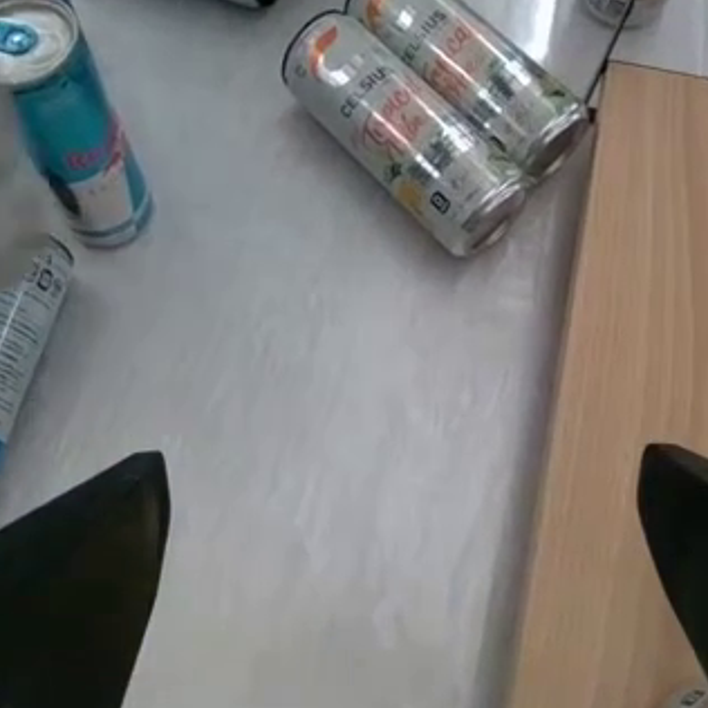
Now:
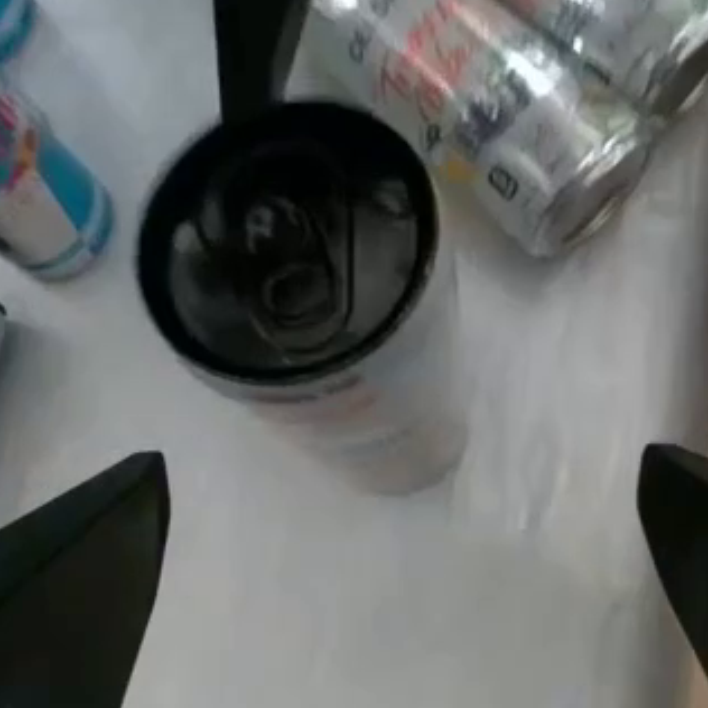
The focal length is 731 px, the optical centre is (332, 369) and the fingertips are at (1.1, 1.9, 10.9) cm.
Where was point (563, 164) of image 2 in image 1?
[476, 195]
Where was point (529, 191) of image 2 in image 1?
[456, 209]
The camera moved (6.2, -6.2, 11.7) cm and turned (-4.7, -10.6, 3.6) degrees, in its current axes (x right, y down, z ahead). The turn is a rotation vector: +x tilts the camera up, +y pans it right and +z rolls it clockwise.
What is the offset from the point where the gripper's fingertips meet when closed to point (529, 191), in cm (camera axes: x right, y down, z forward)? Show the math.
Match in image 1: (456, 209)
Lens distortion: small
With the camera's turn undone = (456, 209) rotated by (4.7, 10.6, -3.6) degrees = (593, 122)
Parallax in y = 122 - 191 = -69 px
Pixels from centre = 122 - 369 = -247 px
Depth = (focal length * move down - pixels from centre * move ahead) / parallax = (731 * (-6.2) - (-247) * 11.7) / (-69) = (-4532.2 - (-2889.9)) / (-69) = -1642.3 / (-69) = 23.8 cm
Right of the camera = (x - centre x) * depth / focal length = (529 - 332) * 23.8 / 731 = 6.4 cm
Down from the camera = (y - centre y) * depth / focal length = (191 - 369) * 23.8 / 731 = -5.8 cm
From the fingertips = (right, down, depth) - fingertips = (6.4, -5.8, 23.8) - (1.1, 1.9, 10.9) = (5.3, -7.7, 12.9) cm
If I closed now, would that point be between the fingertips? no
